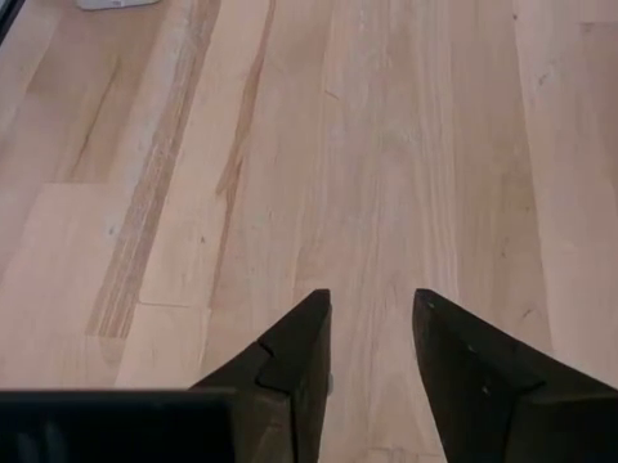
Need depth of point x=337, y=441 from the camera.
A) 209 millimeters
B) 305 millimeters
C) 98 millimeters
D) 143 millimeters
A)
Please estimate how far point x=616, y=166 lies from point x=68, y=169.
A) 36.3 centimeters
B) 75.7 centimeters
A)
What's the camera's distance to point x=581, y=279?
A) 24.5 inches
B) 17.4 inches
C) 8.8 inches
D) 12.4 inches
C)
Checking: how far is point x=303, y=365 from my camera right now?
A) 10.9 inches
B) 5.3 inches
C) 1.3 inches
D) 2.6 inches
D)
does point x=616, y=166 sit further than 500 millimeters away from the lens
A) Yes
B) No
B)
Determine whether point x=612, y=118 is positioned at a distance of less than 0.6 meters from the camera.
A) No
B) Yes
B)
